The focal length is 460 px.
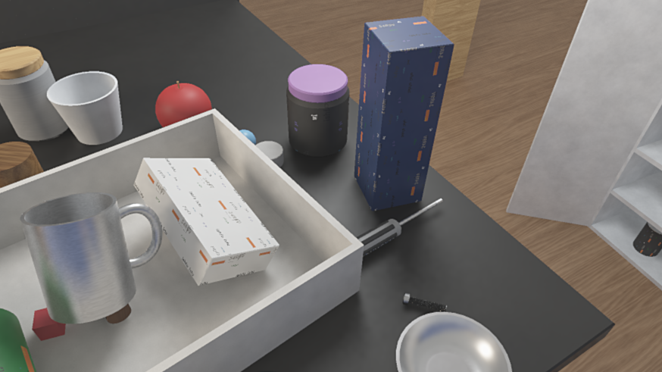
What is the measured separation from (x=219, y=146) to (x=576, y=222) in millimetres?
1366

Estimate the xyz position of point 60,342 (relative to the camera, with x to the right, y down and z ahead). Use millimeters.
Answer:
(-261, 151, 445)

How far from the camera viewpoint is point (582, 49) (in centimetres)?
120.1

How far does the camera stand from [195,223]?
459 mm

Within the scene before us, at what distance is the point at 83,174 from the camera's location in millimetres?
543

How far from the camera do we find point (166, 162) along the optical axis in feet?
1.70

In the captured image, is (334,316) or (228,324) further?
(334,316)

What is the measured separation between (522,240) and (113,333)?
1363 millimetres

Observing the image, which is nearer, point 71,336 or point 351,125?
point 71,336

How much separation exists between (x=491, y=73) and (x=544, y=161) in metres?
1.03

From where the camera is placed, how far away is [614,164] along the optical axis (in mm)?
1399

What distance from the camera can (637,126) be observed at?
1303mm

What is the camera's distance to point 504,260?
1.751 ft

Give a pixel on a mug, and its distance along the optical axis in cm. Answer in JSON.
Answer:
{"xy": [85, 254], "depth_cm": 38.7}

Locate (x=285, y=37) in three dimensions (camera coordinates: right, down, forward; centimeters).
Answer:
(-25.9, -83.6, 261.0)

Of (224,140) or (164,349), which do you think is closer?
(164,349)

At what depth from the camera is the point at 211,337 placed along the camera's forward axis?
0.37 m

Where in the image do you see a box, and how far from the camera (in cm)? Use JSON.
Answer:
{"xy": [399, 108], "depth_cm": 49.1}

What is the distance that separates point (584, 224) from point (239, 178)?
1.37m

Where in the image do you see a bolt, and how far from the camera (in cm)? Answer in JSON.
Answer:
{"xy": [423, 303], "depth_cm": 47.9}
